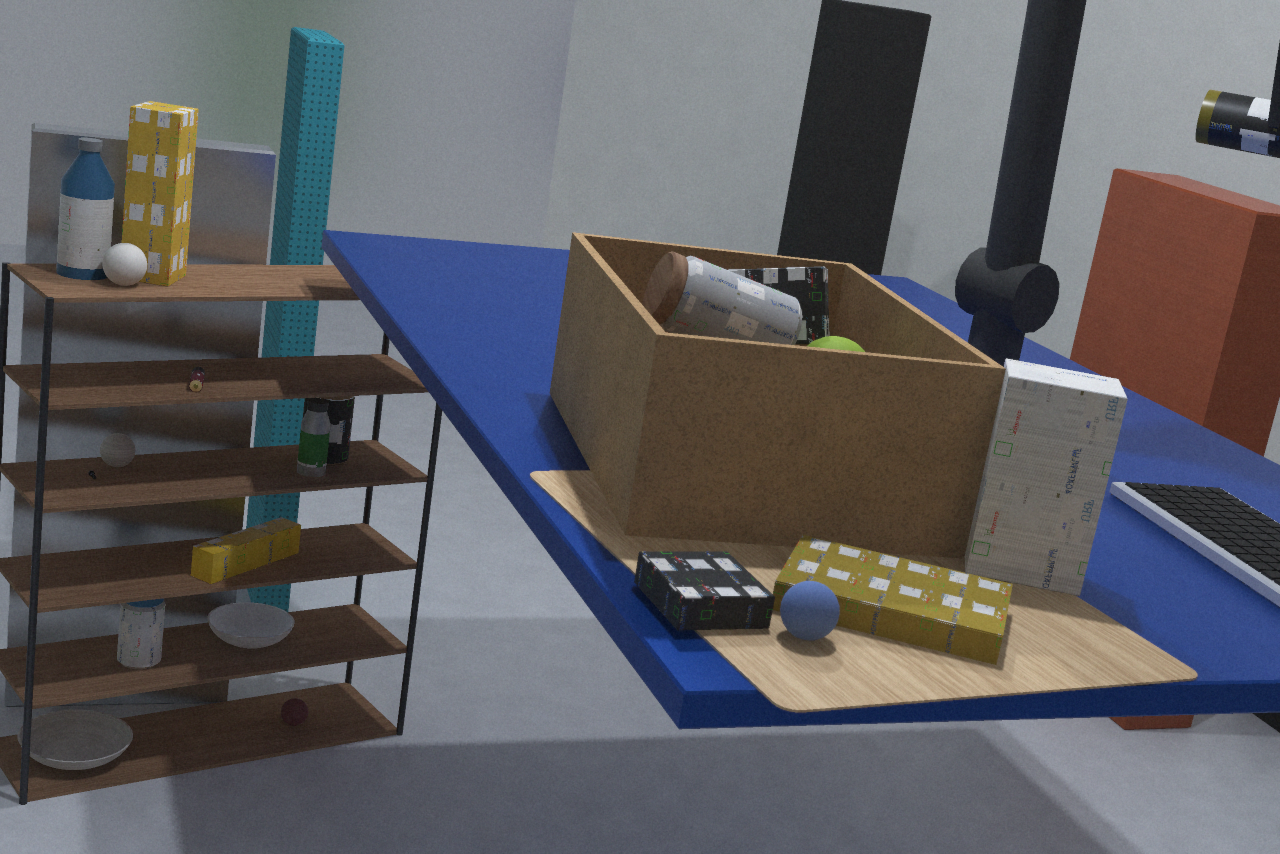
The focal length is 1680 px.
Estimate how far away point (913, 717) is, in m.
1.180
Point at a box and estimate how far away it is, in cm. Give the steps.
Position in the image: (1045, 476)
Opposite edges: (1024, 584), (1068, 370)
Size in pixels = √((1068 − 1024)² + (584 − 370)²) = 218 px
Actual size ≈ 18.1 cm
Distance = focal length × actual size / size in pixels = 1680 × 18.1 / 218 = 139.5 cm
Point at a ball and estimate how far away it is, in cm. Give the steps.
Position in the image: (809, 610)
Opposite edges: (789, 589), (830, 631)
Size in pixels = √((830 − 789)² + (631 − 589)²) = 59 px
Actual size ≈ 4.2 cm
Distance = focal length × actual size / size in pixels = 1680 × 4.2 / 59 = 119.6 cm
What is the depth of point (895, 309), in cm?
161.4
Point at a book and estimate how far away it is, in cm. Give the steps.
Position in the image: (903, 598)
Opposite edges: (781, 571), (1004, 624)
Size in pixels = √((1004 − 781)² + (624 − 571)²) = 229 px
Actual size ≈ 16.9 cm
Distance = focal length × actual size / size in pixels = 1680 × 16.9 / 229 = 124.0 cm
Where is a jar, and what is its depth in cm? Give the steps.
Position in the image: (718, 303)
Opposite edges: (649, 281), (796, 340)
Size in pixels = √((796 − 649)² + (340 − 281)²) = 158 px
Actual size ≈ 14.2 cm
Distance = focal length × actual size / size in pixels = 1680 × 14.2 / 158 = 151.0 cm
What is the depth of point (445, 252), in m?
2.360
